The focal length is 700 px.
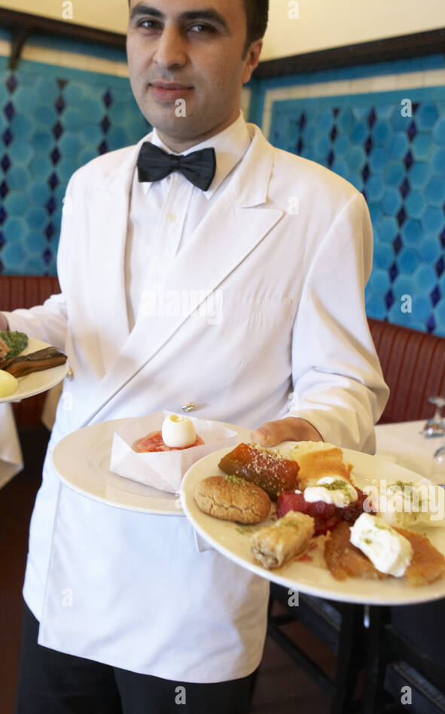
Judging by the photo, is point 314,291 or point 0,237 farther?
point 0,237

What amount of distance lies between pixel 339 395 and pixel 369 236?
0.45m

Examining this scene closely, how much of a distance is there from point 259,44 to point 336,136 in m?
3.83

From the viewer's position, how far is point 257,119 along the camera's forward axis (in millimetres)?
6258

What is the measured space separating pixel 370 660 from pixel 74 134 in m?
4.57

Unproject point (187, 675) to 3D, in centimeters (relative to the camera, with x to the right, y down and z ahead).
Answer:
(-8, 70, 154)

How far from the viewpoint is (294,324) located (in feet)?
5.36

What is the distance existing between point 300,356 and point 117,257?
0.52 metres

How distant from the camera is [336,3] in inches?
194

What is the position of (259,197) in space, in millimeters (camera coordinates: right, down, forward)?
(88, -383, 1669)

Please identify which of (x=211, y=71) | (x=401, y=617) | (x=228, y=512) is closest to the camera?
(x=228, y=512)

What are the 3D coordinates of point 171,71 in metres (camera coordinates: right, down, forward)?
(-0.11, -0.62, 1.49)

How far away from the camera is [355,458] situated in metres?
1.41

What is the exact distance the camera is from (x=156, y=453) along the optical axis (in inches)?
50.7

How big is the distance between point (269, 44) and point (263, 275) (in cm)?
483

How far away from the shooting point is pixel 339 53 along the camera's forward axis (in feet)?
16.1

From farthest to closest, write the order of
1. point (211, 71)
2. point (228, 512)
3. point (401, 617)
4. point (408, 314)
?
point (408, 314) > point (401, 617) > point (211, 71) > point (228, 512)

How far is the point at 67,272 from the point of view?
1870 millimetres

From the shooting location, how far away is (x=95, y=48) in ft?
18.1

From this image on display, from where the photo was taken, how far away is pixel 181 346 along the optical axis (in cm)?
161

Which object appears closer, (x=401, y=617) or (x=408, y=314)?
(x=401, y=617)

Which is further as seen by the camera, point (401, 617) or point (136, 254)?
point (401, 617)

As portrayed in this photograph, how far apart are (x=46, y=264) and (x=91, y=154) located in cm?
99
